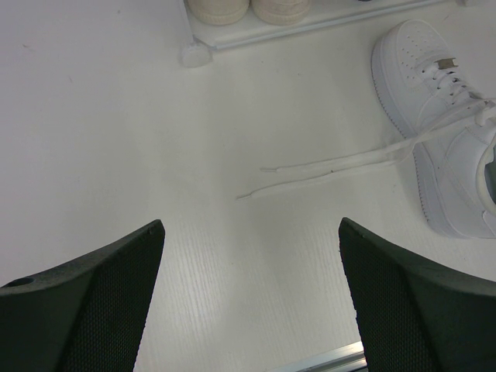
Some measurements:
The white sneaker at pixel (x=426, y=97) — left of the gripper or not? no
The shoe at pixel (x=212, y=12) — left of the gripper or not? yes
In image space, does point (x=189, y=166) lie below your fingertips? no
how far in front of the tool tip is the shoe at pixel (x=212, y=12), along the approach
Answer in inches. ~12.8in
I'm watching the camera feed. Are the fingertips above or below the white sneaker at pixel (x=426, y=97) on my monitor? below
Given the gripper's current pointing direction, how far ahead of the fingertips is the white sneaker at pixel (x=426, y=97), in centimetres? ~21.3cm
